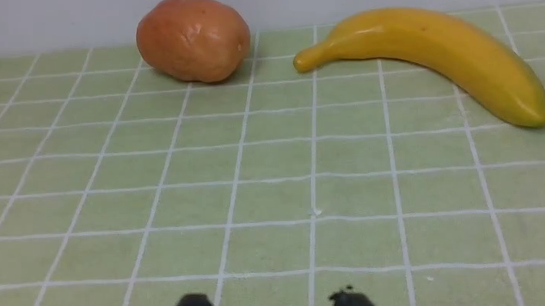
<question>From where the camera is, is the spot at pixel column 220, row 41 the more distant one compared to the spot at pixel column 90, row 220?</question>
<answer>Yes.</answer>
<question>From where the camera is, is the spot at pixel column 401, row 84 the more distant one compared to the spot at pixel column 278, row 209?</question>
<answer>Yes.</answer>
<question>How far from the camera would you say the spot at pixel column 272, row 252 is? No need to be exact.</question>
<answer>About 0.33 m.</answer>
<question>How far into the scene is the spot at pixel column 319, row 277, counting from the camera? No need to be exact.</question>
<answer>About 0.31 m.</answer>
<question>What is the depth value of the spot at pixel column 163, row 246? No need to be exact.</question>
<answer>About 0.34 m.</answer>
